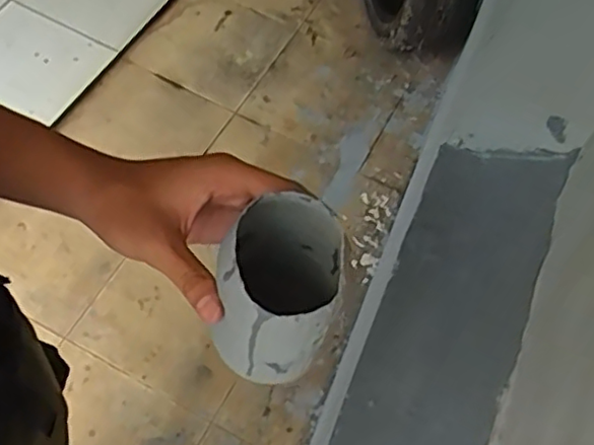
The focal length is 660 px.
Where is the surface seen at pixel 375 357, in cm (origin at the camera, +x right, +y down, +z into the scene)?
(8.7, 15.1, 74.2)

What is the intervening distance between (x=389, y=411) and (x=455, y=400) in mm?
71

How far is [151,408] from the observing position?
1.415 meters

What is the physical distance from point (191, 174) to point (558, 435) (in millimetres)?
382

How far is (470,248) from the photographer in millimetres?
814

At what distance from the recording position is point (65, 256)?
1.565m

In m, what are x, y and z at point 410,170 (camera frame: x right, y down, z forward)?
(0.301, -0.137, 1.767)

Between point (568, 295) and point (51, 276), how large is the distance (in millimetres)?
1242

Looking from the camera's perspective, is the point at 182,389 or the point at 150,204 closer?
the point at 150,204

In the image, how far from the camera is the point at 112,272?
5.060 feet

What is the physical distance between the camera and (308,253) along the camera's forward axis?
413mm

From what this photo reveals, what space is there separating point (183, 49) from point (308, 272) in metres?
1.556

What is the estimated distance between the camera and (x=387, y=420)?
71.1 cm

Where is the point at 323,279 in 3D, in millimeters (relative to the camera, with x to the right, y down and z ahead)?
(17, 36, 421)

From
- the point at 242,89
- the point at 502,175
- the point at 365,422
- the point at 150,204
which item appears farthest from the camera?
the point at 242,89

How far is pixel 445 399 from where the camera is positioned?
713mm

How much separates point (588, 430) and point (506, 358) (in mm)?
222

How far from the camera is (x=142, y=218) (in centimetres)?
38.3

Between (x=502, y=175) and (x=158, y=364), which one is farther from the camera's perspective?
(x=158, y=364)

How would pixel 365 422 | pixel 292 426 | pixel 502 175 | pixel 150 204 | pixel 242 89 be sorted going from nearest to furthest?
pixel 150 204
pixel 365 422
pixel 502 175
pixel 292 426
pixel 242 89

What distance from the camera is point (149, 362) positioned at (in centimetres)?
145.4

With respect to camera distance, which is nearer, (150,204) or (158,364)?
(150,204)

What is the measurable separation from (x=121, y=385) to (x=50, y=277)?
0.328m
